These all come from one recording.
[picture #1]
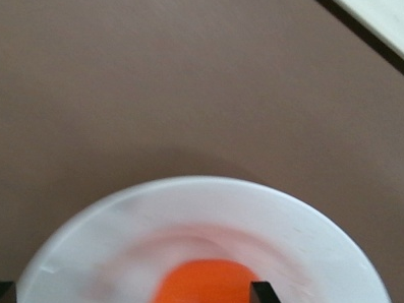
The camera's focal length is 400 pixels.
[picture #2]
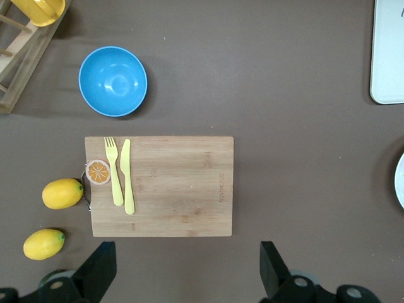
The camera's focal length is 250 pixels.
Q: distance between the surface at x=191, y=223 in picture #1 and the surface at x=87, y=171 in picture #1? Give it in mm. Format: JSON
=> {"estimate_mm": 73}
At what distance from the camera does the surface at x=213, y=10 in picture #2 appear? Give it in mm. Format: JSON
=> {"estimate_mm": 511}
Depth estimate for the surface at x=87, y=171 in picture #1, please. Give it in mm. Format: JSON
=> {"estimate_mm": 240}
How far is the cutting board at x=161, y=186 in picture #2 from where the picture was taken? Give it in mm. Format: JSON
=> {"estimate_mm": 557}
